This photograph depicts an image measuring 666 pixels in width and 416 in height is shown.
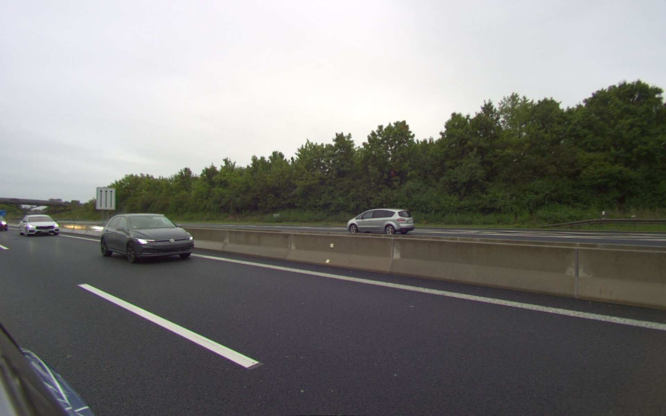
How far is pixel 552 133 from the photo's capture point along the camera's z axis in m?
33.2

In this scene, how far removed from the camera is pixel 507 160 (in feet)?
118

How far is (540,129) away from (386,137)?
53.2 ft

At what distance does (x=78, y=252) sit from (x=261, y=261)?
9201 mm

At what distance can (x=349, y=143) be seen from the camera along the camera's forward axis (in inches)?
1917

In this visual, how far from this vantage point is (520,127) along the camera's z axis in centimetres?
3419

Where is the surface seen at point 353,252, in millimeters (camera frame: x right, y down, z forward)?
(650, 1125, 8716)

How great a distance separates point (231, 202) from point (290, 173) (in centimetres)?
1257

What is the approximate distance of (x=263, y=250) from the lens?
438 inches

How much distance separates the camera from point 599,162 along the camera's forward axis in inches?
1135

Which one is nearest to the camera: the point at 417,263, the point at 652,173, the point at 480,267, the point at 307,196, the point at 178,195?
the point at 480,267

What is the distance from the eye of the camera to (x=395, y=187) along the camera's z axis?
40292mm

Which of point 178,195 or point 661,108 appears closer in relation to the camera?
point 661,108

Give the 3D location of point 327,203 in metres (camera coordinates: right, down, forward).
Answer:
(0.00, -0.43, 45.04)

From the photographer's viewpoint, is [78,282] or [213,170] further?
[213,170]

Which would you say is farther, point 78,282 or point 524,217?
point 524,217

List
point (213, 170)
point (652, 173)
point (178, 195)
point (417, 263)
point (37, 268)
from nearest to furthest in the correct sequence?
point (417, 263)
point (37, 268)
point (652, 173)
point (213, 170)
point (178, 195)

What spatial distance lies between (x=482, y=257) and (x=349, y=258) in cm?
326

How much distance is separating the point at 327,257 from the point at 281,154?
5095 centimetres

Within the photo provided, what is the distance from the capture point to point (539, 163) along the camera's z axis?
1249 inches

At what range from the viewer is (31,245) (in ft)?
57.8

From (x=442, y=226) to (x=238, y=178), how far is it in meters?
49.2

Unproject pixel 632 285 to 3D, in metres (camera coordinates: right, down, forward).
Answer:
(4.61, 1.15, 5.24)
